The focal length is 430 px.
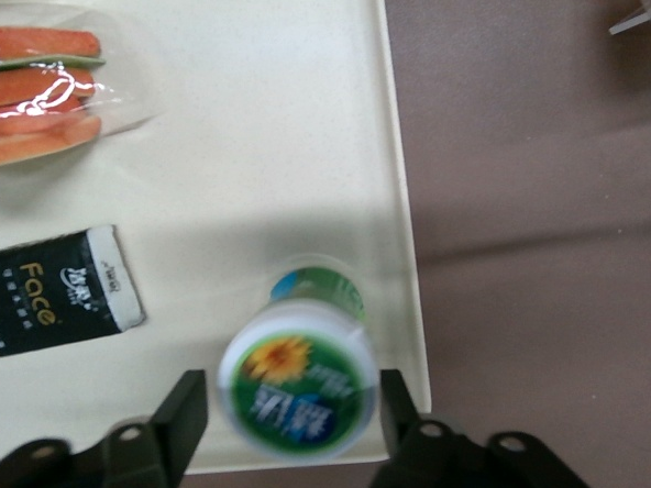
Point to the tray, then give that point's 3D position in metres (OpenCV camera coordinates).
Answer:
(296, 140), at (-0.014, -0.051, 0.207)

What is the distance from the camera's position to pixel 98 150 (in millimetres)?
216

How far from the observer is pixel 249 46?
199 mm

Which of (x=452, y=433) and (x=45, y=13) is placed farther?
(x=45, y=13)

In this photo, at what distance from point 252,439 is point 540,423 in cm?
16.9

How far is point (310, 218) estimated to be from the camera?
0.705ft

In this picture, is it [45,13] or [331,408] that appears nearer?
[331,408]

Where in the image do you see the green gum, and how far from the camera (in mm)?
[297,380], 136 mm

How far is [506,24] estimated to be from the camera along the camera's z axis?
0.189 metres

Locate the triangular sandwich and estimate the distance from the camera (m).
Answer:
[32,96], 0.177 m

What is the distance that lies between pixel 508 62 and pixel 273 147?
117mm

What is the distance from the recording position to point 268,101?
0.670 feet

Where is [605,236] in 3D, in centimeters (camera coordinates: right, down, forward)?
(13.6, -0.3, 20.6)

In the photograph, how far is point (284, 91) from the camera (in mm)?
202

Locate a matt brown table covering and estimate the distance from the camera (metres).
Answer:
(538, 193), 0.204 metres

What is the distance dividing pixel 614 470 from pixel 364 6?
0.900 feet

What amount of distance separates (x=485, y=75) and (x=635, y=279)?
4.93 inches

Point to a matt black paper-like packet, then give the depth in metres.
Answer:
[53, 290], 0.203 metres

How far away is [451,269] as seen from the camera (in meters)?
0.216

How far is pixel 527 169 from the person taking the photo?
0.202 meters

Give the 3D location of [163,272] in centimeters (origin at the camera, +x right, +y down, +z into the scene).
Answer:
(-8.8, 1.5, 22.8)

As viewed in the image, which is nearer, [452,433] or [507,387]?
[452,433]
